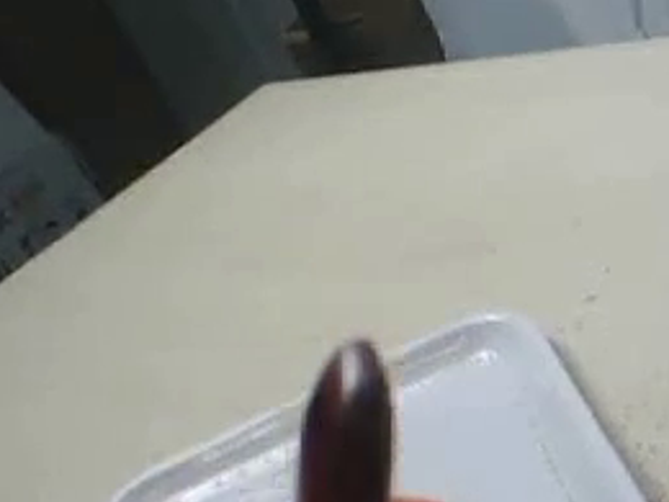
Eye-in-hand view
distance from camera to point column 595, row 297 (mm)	503
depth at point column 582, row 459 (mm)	409
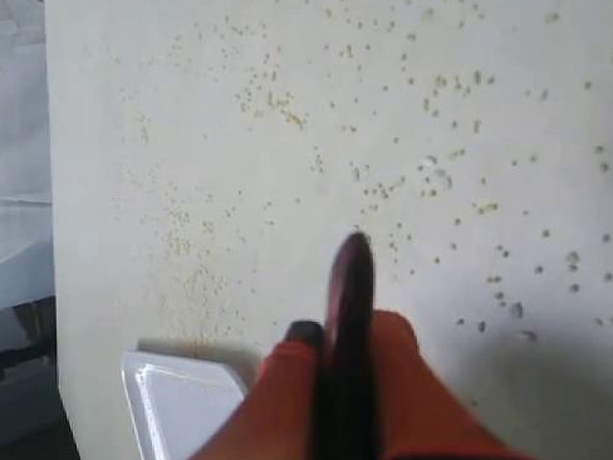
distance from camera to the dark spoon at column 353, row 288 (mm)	89
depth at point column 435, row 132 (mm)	168
